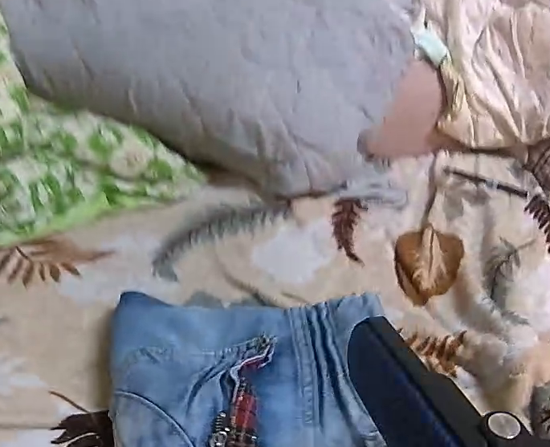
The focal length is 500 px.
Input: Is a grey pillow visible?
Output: Yes.
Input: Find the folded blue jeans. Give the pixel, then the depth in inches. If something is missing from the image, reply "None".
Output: <242, 430>, 11.3 inches
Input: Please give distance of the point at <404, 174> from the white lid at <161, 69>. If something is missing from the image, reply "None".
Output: None
